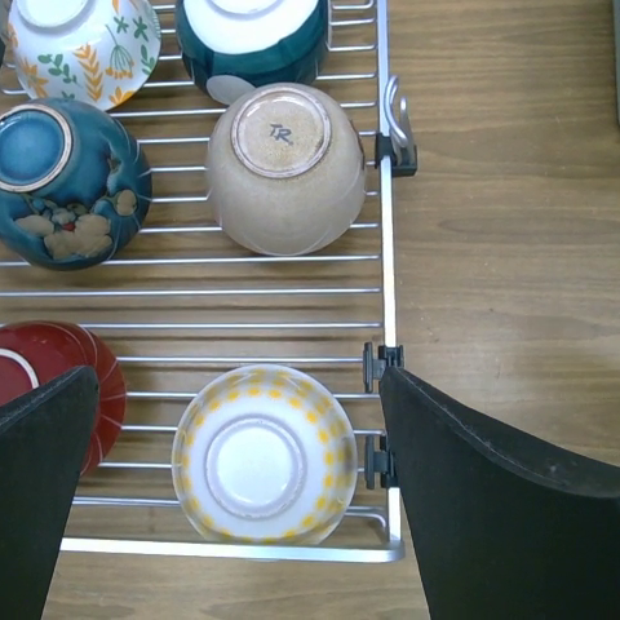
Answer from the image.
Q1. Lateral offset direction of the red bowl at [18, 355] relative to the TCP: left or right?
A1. Left.

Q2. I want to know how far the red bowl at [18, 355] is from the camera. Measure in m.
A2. 0.293 m.

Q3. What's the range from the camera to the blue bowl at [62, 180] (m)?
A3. 0.311 m.

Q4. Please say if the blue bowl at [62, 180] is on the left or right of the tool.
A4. Left.

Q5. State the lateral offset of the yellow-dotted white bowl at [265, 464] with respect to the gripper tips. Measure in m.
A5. 0.010 m right.

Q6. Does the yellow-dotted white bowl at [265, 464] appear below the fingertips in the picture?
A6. Yes.

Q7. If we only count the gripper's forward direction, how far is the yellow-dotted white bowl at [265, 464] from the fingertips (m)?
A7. 0.034 m.

